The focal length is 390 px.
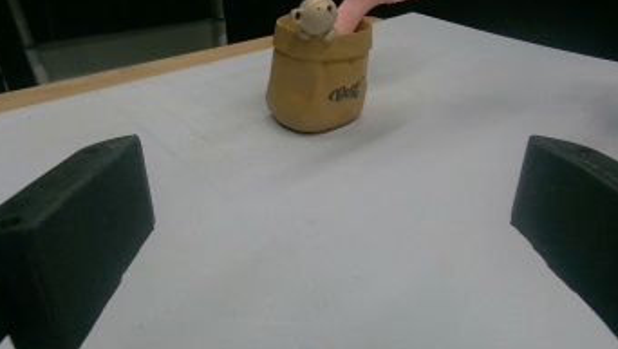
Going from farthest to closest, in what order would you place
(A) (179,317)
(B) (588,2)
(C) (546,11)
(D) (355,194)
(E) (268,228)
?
(C) (546,11) > (B) (588,2) > (D) (355,194) > (E) (268,228) > (A) (179,317)

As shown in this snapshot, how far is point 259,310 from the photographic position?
180 mm

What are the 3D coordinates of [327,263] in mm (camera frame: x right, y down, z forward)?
(10, 47, 206)

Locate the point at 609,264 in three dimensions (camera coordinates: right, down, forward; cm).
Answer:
(5.4, 1.6, 6.9)

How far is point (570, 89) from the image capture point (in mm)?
422

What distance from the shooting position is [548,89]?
16.52 inches

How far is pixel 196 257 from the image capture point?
0.206 metres

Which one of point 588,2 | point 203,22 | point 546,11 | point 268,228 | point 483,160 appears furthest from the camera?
point 203,22

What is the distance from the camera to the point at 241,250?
21.1 cm

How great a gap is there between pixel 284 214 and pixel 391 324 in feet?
0.298

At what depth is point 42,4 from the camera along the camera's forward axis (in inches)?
55.69

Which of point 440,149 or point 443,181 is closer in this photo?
point 443,181

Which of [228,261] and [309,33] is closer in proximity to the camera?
[228,261]

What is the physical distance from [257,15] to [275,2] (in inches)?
4.98

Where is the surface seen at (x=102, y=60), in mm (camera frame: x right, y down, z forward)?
(-850, -467, 1617)

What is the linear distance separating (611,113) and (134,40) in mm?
1736

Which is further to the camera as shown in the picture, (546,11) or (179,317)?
(546,11)

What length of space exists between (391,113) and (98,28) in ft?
5.263

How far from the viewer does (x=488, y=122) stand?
0.349m

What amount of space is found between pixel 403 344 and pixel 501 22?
78.6cm

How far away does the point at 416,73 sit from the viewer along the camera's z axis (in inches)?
17.54

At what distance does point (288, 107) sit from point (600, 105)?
323mm

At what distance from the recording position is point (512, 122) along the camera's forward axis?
0.351 meters
